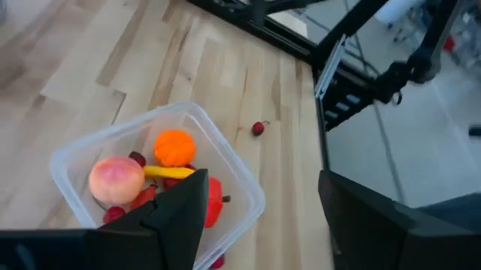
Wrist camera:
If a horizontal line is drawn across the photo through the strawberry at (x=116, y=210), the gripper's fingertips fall above it.
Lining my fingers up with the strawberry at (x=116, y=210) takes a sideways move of 145 mm left.
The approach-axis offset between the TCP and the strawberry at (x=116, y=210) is 118 mm.
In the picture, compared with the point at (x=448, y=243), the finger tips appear higher.
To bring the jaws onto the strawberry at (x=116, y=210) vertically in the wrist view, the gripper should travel 105 mm down.
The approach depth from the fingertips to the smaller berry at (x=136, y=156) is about 170 mm.
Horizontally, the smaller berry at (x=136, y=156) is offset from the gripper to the left.
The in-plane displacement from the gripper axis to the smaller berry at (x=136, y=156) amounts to 139 mm left and 66 mm down.
